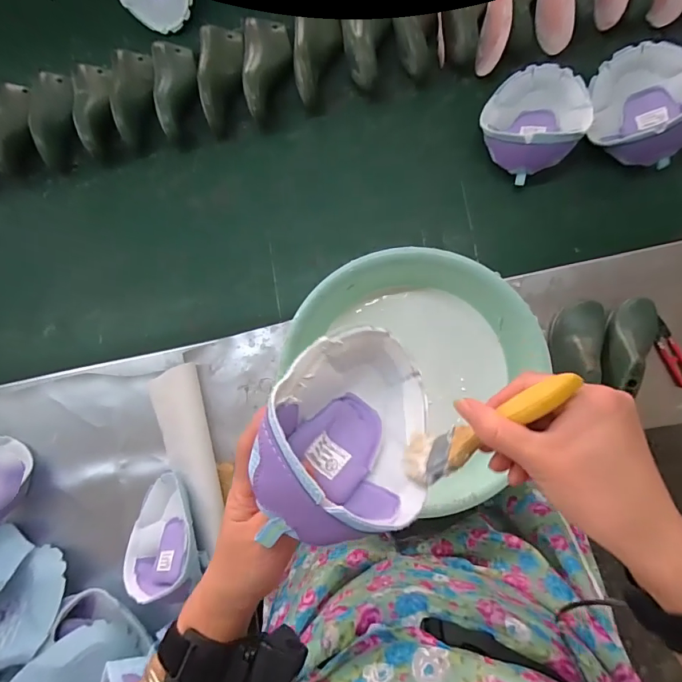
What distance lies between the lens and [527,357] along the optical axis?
50.9 centimetres

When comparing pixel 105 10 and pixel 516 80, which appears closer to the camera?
pixel 516 80

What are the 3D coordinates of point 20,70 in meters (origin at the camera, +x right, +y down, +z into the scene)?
(-0.591, -0.498, 0.783)

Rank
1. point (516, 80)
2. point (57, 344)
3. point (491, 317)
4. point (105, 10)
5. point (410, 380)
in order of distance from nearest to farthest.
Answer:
point (410, 380), point (491, 317), point (516, 80), point (57, 344), point (105, 10)

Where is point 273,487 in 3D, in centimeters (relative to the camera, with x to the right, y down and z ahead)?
(-4.2, 9.1, 26.3)

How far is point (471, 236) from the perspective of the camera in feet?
2.118

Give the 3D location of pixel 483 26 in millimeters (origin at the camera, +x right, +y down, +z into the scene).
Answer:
(215, -476, 642)

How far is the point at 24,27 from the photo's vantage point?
2.588ft

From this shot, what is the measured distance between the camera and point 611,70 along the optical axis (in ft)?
2.018

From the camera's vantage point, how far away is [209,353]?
64.9cm

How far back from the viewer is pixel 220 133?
697mm

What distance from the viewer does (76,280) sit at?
2.423 ft

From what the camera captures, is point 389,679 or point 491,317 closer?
point 389,679

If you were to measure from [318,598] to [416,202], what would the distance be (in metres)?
0.552

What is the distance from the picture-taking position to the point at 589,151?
24.03 inches

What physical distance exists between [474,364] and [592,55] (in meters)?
0.490

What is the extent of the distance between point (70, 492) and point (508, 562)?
625 millimetres

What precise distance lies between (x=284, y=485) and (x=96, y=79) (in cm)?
80.1

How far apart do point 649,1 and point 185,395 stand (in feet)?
2.854

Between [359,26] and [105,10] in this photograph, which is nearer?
[359,26]

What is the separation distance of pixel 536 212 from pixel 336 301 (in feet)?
1.112

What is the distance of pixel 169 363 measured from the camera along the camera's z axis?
664mm

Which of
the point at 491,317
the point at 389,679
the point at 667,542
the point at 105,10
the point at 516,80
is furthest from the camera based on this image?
the point at 105,10
